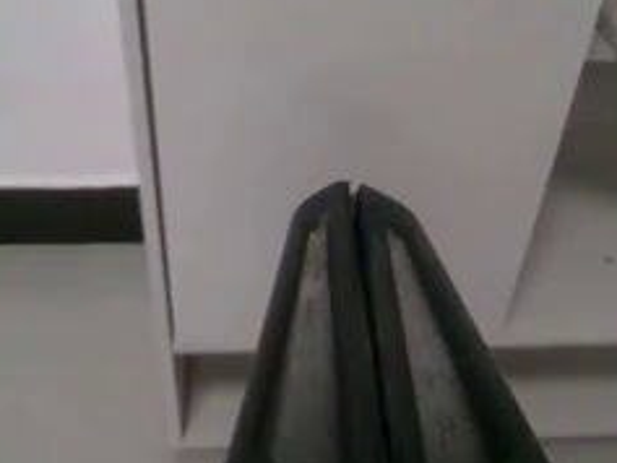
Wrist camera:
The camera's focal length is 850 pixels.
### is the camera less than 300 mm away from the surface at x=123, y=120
no

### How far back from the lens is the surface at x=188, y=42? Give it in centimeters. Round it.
42

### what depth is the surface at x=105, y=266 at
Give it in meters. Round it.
0.82

